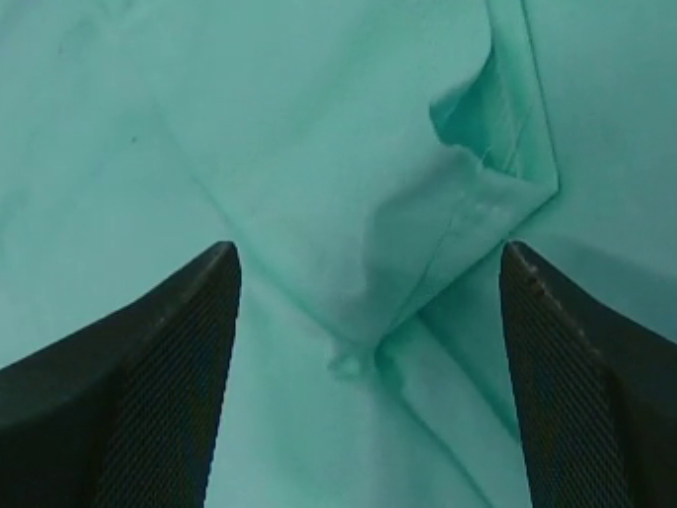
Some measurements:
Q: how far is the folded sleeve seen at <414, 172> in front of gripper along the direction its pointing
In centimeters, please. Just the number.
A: 4.5
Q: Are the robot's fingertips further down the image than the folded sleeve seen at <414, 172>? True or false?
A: true
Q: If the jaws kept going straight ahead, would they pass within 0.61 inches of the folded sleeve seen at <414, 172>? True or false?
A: false
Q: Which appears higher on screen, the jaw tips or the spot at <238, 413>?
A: the jaw tips
